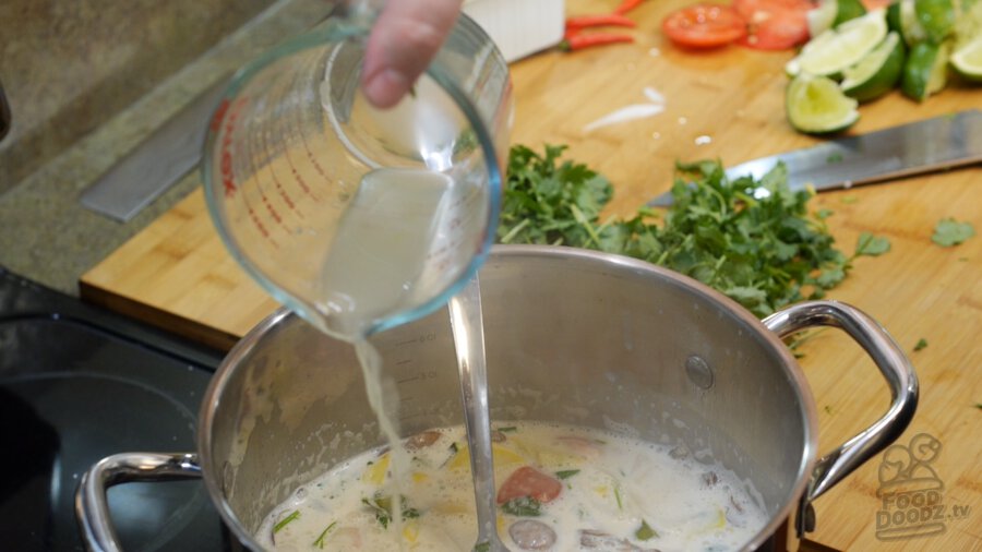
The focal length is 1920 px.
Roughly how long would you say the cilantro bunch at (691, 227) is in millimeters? 190 mm end to end.
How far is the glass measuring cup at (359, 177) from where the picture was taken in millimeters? It's 733 mm away.
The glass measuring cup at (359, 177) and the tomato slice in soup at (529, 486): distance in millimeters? About 177 mm apart.
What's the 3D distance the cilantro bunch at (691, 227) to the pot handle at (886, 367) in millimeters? About 220 mm apart.
